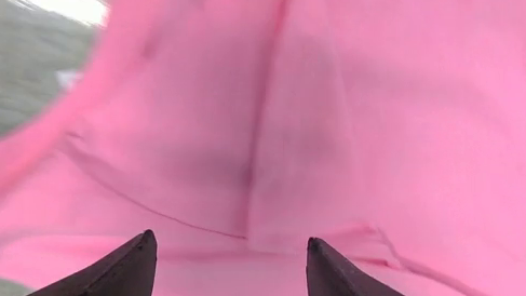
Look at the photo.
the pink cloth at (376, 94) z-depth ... 0.24 meters
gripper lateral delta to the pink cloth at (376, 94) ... right: 0.08 meters
